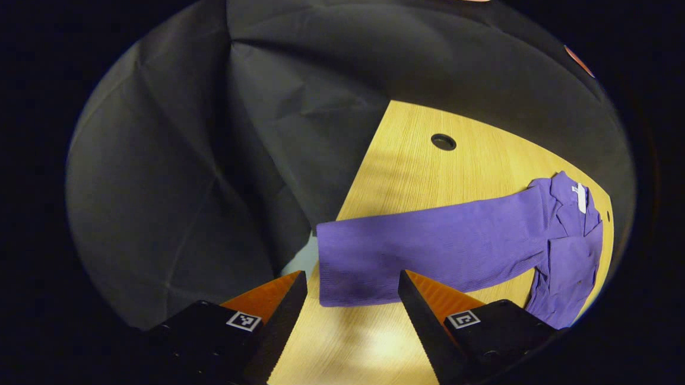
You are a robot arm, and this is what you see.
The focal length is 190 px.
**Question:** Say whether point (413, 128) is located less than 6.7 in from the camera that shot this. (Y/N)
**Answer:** N

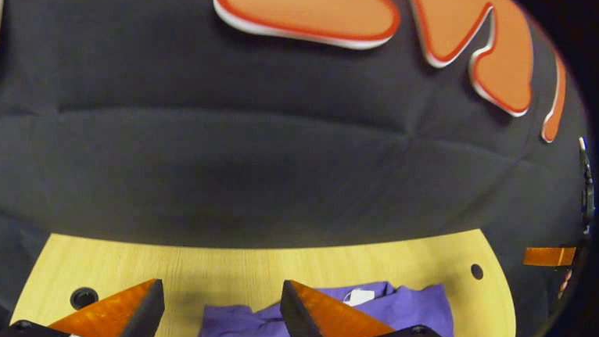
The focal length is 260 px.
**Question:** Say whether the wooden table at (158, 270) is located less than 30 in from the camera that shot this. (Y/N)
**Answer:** Y

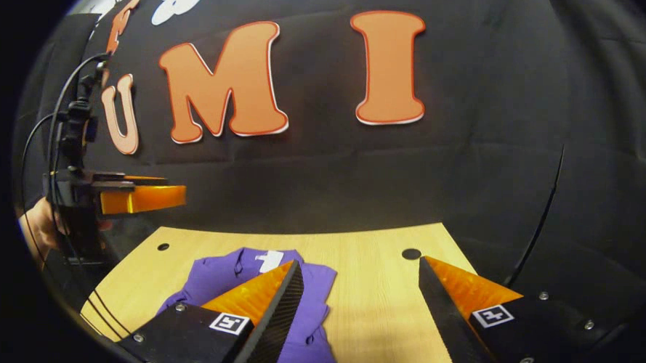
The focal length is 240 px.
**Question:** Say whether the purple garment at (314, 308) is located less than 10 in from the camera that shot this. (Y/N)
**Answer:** N

